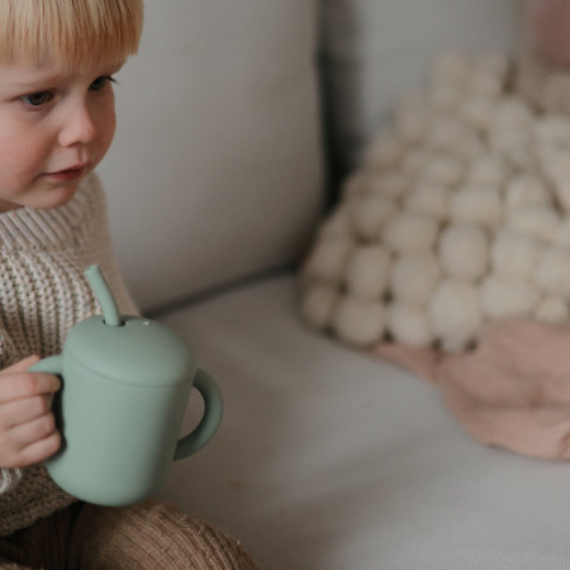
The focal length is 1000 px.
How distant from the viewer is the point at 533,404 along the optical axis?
113 cm

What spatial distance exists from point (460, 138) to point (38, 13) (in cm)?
78

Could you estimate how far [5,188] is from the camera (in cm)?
78

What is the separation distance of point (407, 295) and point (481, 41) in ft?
1.45

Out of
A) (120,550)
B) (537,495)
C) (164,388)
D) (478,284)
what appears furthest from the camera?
(478,284)

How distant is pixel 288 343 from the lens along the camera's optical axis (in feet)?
4.26

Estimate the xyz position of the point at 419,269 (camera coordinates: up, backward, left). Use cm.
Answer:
(2, -126, -17)

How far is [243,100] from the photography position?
1287mm

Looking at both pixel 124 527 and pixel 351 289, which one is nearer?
pixel 124 527

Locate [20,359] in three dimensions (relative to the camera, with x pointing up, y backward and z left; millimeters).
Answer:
(-64, -849, 227)

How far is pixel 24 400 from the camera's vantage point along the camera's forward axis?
69 centimetres

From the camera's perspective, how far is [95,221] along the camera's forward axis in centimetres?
97

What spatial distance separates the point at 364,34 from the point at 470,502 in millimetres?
735

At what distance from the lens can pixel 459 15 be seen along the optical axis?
147cm

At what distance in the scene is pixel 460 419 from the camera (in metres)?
1.14

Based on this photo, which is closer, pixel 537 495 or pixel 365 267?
pixel 537 495

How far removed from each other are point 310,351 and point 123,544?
1.65 feet

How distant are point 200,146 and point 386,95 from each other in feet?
1.18

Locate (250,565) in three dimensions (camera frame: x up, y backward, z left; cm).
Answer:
(-23, -83, 3)

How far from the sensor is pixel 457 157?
136 cm

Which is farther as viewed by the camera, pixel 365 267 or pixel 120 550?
pixel 365 267

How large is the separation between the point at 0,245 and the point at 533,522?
0.57 metres

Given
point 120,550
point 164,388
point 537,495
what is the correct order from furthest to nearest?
1. point 537,495
2. point 120,550
3. point 164,388
